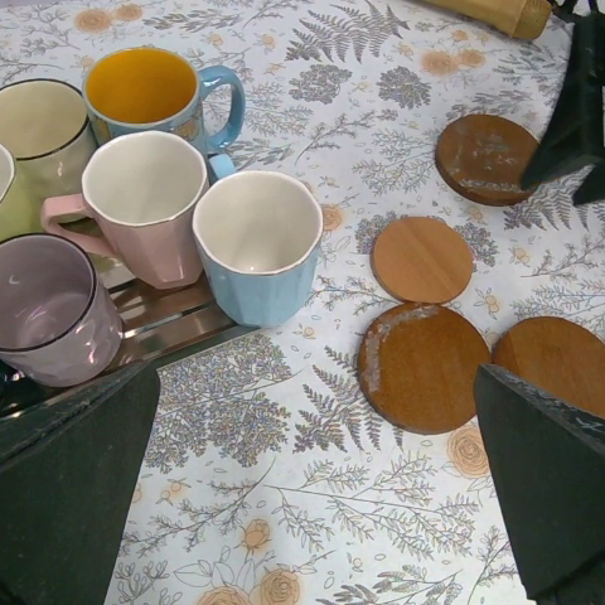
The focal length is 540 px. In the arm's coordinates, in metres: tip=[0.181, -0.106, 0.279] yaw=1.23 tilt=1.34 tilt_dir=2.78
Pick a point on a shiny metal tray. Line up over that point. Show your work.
Shiny metal tray: pixel (177, 324)
Where the gripper would land: (293, 501)
Offset right in the image ≈ -0.097 m
Offset up in the image ≈ 0.135 m
Image right, in the arm's axes = (cos(yaw), sin(yaw)) = (cos(1.23), sin(1.23)) = (0.334, 0.942)
Image up, in the arm's axes = (-sin(yaw), cos(yaw)) = (-0.942, 0.334)
Move = offset right × image right + offset up × image up = -0.097 × (0.334, 0.942) + 0.135 × (-0.942, 0.334) = (-0.160, -0.046) m
Target = tip + move = (0.181, -0.106) + (-0.160, -0.046) = (0.021, -0.152) m
Distance to move = √((-0.160)² + (-0.046)²) = 0.166 m
Already lined up (within 0.02 m)? 0.166 ≥ 0.02, so no
